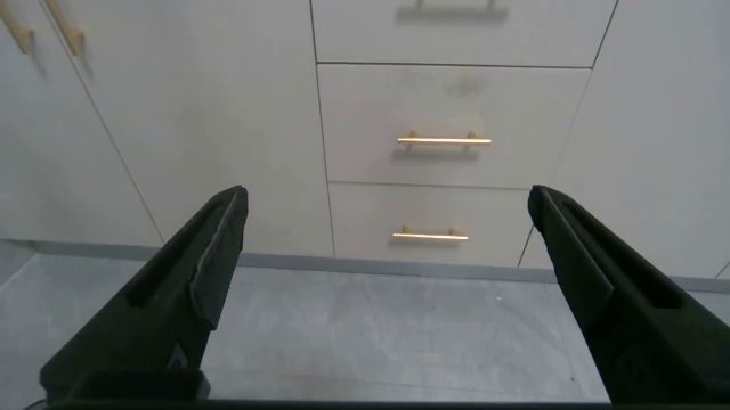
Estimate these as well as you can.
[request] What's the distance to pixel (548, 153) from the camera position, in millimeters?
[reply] 583
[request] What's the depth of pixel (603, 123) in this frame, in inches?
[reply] 21.5
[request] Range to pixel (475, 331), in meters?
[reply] 0.765
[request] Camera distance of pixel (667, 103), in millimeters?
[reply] 520
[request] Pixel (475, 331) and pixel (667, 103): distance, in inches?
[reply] 20.3
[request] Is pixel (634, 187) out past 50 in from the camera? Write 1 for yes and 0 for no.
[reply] 0
